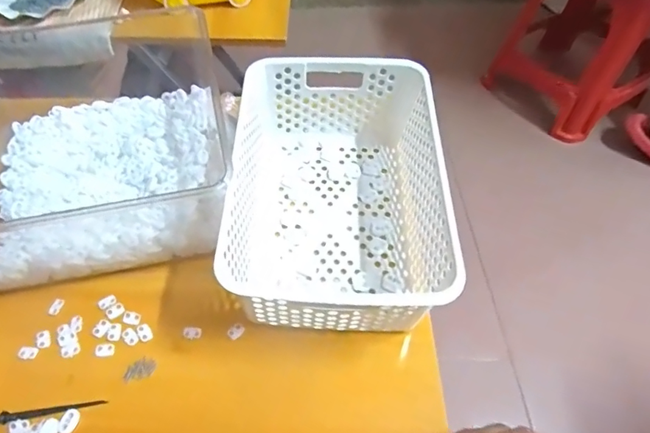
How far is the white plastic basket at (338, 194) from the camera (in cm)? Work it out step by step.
Opposite edges: (338, 58), (338, 330)
Real span ≈ 29.9 cm
Span in pixels = 330 - 58 = 272 px
Focal length ≈ 470 px
Depth = focal length · real span / span in pixels = 470 · 29.9 / 272 = 51.7 cm
